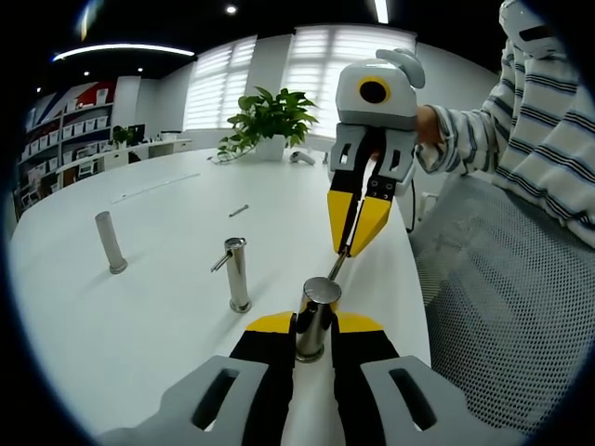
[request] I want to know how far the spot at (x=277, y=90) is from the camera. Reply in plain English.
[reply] The distance between the lens and the spot at (x=277, y=90) is 2.24 m.
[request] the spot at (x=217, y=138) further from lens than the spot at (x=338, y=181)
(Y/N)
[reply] Y
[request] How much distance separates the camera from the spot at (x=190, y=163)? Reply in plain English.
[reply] From the lens, the spot at (x=190, y=163) is about 0.64 m away.
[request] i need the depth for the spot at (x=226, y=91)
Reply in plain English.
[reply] The z-distance from the camera to the spot at (x=226, y=91) is 2.52 m.
